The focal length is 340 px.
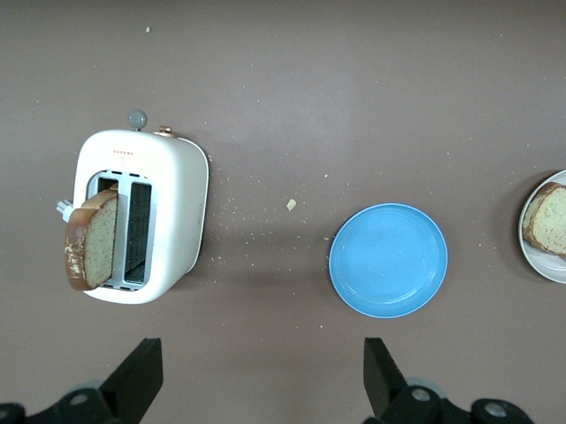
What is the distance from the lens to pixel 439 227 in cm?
58.3

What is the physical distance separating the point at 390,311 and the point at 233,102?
1.445ft

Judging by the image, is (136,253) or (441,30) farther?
(441,30)

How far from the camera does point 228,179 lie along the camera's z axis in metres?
0.57

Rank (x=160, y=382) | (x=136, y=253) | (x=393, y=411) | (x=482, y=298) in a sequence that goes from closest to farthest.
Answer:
(x=393, y=411)
(x=160, y=382)
(x=136, y=253)
(x=482, y=298)

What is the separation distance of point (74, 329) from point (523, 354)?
2.674 ft

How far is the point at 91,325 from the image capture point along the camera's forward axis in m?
0.61

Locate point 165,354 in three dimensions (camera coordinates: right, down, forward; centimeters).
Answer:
(-21.9, 25.5, 62.3)

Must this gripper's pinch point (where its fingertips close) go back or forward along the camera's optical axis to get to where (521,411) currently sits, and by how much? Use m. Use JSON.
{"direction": "back", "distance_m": 0.069}

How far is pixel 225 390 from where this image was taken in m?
0.63

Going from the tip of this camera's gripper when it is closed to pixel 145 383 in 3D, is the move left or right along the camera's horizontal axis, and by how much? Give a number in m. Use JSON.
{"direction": "left", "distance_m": 0.044}

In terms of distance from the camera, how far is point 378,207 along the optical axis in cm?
55.8

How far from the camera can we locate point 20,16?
0.54 metres

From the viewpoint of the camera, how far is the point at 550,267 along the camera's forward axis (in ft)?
1.90

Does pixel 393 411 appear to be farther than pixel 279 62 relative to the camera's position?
No

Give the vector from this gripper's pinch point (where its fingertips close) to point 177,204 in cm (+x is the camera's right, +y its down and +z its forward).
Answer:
(-12.6, -7.6, 26.7)

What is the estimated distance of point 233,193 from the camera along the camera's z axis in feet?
1.90

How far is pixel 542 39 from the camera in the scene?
1.760ft

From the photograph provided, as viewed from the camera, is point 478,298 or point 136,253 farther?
point 478,298

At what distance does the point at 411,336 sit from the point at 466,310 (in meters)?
0.11

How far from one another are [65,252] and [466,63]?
62.0cm

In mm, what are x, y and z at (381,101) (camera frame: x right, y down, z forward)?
(155, -186, 554)

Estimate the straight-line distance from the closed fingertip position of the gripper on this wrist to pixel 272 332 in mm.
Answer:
474

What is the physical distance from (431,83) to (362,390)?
1.808 ft

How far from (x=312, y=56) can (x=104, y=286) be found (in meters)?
0.45

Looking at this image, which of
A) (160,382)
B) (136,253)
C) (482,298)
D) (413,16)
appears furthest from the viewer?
(482,298)

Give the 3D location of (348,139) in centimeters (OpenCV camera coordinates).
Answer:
(10.2, -12.6, 56.3)
